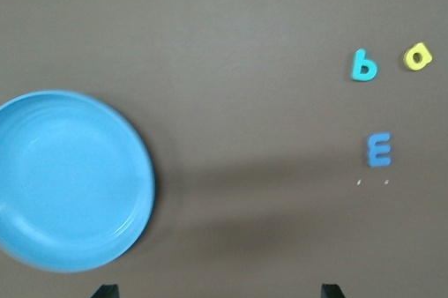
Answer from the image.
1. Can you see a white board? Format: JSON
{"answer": false}
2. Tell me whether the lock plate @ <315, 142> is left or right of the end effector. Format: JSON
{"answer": null}
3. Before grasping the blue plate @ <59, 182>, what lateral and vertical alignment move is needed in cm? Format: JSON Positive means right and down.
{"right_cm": -19.5, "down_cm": -2.1}
